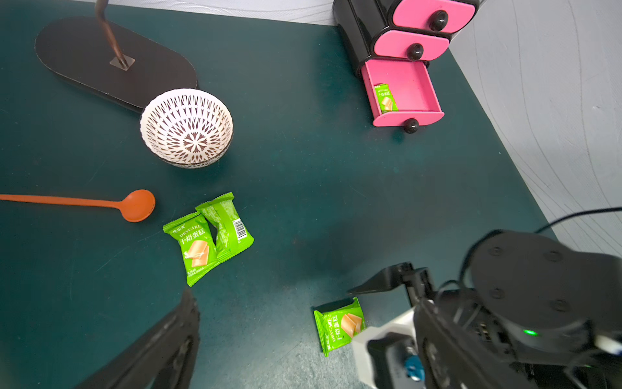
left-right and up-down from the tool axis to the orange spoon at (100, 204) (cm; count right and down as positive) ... -26.7, 5.6
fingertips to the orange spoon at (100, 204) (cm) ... 32.7
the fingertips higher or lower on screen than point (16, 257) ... lower
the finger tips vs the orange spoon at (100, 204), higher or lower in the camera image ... lower
